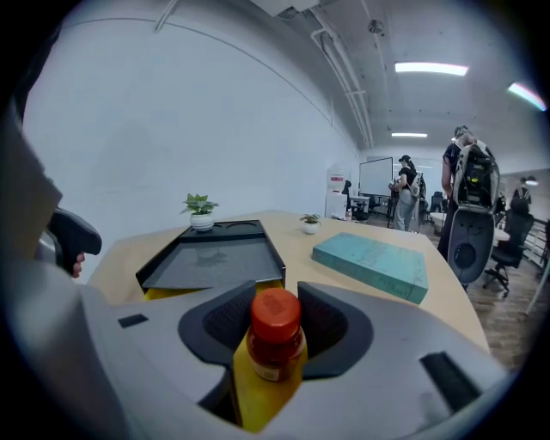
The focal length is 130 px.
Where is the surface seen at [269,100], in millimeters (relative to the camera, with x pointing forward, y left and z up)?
(960, 52, 1082)

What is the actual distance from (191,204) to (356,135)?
16.970 ft

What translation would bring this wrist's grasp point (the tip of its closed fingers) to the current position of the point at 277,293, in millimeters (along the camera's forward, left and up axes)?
(-10, -9, -10)

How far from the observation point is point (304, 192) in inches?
61.79

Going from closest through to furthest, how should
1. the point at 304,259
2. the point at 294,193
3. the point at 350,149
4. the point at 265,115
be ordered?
the point at 304,259 → the point at 265,115 → the point at 294,193 → the point at 350,149

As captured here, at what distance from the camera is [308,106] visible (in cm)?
145.4

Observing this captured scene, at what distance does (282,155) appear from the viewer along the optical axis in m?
1.179

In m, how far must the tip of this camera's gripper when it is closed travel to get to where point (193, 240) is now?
0.236

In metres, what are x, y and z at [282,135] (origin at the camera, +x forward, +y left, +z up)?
(1.146, -0.071, 0.797)

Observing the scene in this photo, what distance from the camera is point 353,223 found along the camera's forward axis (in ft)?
2.046

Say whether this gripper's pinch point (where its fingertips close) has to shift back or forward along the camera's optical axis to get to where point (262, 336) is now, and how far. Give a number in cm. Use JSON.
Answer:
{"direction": "back", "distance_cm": 3.3}

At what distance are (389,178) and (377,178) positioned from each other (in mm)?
397

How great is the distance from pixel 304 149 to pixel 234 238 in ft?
5.037

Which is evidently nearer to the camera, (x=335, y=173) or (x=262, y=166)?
(x=262, y=166)

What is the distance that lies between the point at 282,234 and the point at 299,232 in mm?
73

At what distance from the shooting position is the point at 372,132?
358.0 cm

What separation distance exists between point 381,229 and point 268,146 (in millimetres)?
1024

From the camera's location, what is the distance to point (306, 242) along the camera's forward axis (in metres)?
0.423

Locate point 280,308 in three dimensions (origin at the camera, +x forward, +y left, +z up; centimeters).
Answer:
(8.6, -0.4, -6.9)

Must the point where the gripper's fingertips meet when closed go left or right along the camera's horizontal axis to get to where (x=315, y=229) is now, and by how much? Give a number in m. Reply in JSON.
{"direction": "right", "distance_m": 0.170}

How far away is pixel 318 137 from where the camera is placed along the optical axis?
5.616 feet

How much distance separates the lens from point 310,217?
50.9 cm

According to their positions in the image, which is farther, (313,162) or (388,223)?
(388,223)

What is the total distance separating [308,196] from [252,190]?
92.8 cm

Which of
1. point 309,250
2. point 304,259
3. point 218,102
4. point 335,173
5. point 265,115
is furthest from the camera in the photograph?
point 335,173

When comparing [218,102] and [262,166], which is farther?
[262,166]

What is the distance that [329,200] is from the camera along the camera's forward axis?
2094 millimetres
